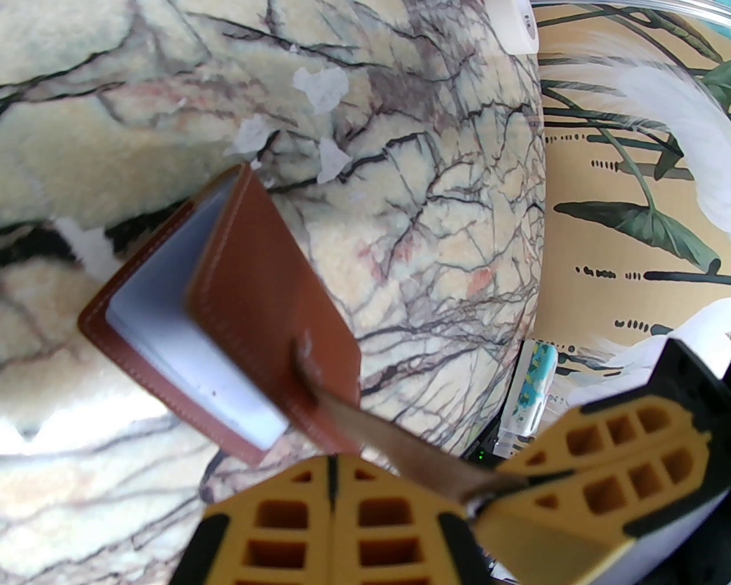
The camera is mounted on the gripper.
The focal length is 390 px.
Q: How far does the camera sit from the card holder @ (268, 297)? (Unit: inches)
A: around 4.1 in
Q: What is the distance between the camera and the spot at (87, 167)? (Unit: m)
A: around 0.095 m
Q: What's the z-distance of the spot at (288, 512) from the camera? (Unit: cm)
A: around 6.9 cm
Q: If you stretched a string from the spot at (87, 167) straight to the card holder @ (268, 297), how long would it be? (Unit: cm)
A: around 7.0 cm
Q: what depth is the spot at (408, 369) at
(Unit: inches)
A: around 10.0 in
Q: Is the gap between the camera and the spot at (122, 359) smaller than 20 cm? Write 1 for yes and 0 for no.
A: 1
